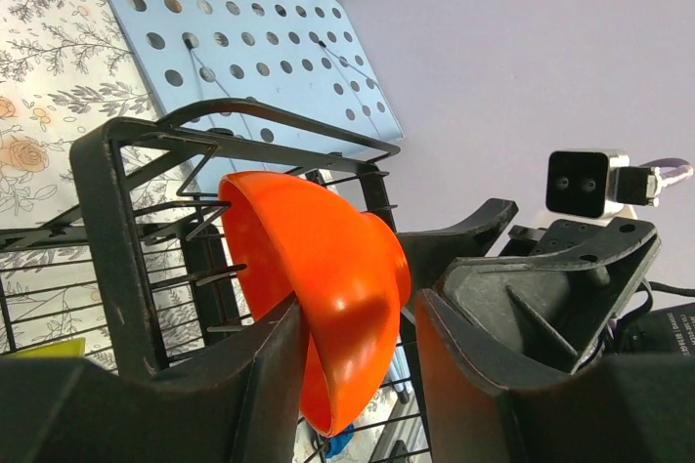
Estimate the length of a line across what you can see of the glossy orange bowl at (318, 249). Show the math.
True span ≈ 8.8 cm
Edges: (270, 172), (380, 384)
Span in the image = √((380 - 270)² + (384 - 172)²) = 239 px
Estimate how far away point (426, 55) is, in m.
0.70
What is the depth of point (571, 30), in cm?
61.8
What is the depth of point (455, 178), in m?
0.75
